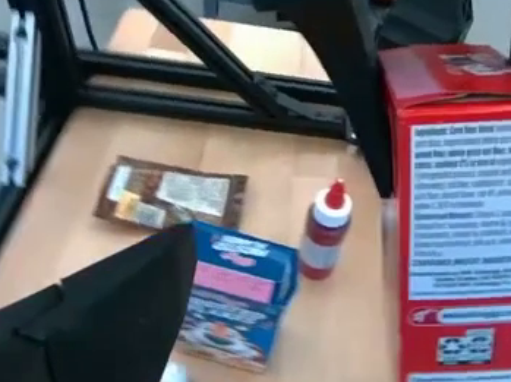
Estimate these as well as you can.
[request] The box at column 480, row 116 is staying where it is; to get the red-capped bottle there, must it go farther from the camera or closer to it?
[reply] Closer
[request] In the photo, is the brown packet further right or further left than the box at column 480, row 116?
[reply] Left
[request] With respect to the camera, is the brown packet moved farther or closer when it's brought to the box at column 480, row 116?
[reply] Closer
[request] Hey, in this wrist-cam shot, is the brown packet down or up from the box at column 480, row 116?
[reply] Down
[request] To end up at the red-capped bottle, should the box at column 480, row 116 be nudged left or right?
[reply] Left
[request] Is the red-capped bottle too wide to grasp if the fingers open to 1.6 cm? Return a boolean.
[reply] True
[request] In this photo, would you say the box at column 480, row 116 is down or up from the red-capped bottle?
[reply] Up
